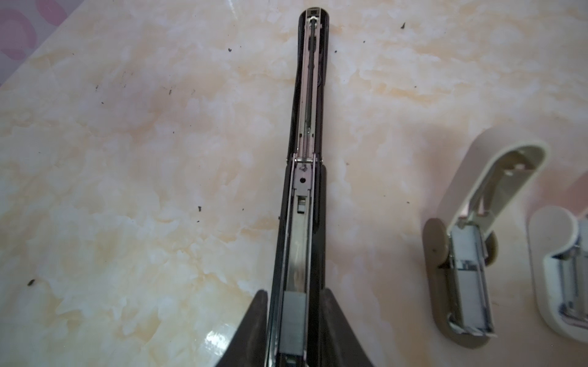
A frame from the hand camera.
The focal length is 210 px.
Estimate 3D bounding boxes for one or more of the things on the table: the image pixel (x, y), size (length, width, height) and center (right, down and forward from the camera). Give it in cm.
beige stapler: [458, 243]; [9.1, 3.0, 7.1]; [9.4, 3.2, 10.3] cm

